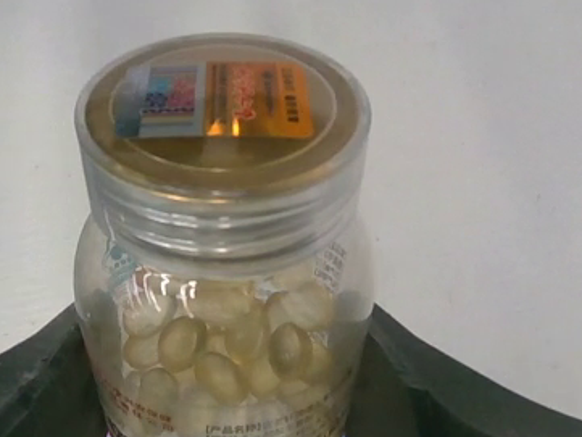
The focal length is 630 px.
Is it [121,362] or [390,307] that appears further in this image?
[390,307]

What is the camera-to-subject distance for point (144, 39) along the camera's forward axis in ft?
1.349

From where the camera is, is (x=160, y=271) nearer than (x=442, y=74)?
Yes

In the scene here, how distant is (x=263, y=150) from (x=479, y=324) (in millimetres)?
297

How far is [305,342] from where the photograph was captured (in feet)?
0.314

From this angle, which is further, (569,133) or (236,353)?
(569,133)

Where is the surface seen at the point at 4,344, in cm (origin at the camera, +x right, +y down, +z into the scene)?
(-15.8, 6.9, 33.1)

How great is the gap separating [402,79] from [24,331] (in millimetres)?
274

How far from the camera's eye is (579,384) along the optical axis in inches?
13.35

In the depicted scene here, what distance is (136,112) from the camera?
8.3cm

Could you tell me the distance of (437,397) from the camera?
0.085m

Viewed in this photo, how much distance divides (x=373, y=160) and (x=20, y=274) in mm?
218

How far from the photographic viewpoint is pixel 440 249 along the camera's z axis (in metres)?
0.365

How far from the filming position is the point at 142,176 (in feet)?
0.253

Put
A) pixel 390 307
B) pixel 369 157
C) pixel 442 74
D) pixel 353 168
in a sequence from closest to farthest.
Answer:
pixel 353 168 → pixel 390 307 → pixel 369 157 → pixel 442 74

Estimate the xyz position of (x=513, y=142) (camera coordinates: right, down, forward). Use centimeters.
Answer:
(13.4, -4.6, 39.4)

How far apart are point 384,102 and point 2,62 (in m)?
0.251

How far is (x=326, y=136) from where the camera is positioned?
3.22 inches

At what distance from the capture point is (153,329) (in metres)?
0.091

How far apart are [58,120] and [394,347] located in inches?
13.17

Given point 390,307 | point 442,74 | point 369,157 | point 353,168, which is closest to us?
point 353,168

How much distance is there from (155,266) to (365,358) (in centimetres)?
4.8

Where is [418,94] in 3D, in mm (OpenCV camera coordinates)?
(79, -78, 404)
